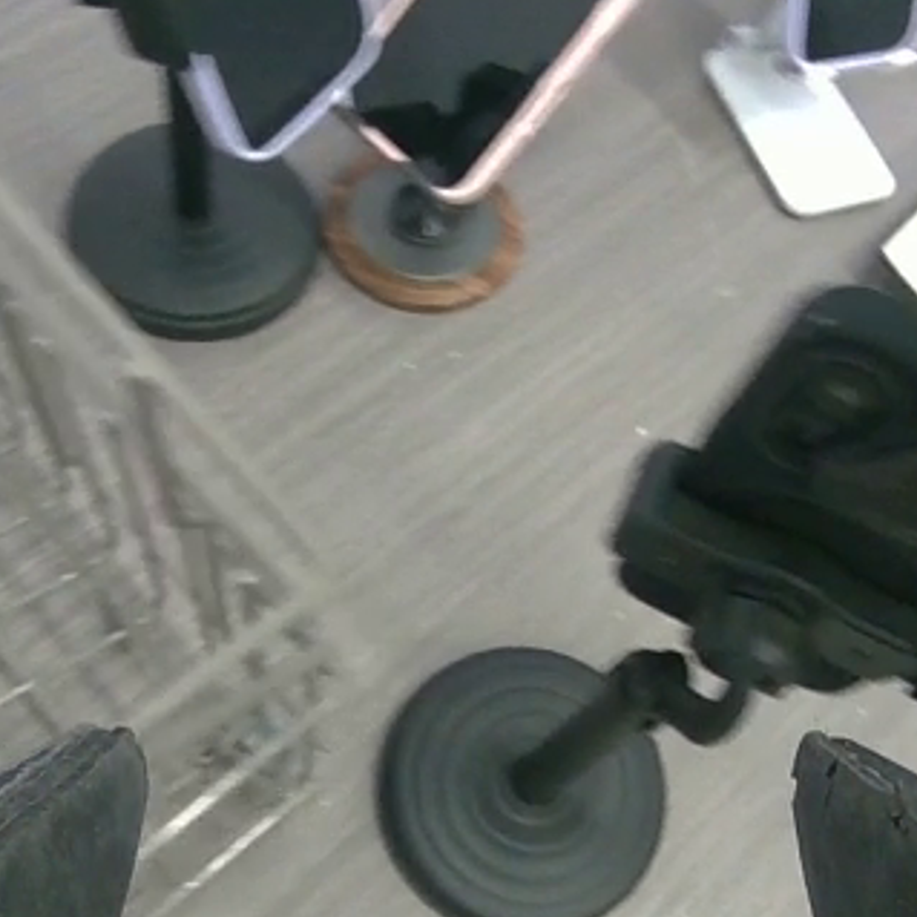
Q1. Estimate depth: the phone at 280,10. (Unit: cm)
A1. Maybe 35.2 cm.

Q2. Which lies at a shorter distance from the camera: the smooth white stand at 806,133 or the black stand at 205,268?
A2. That would be the black stand.

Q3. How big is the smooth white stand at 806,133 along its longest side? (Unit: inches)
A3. Approximately 4.5 in.

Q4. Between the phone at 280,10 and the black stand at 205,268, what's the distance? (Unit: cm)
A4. They're about 14.9 cm apart.

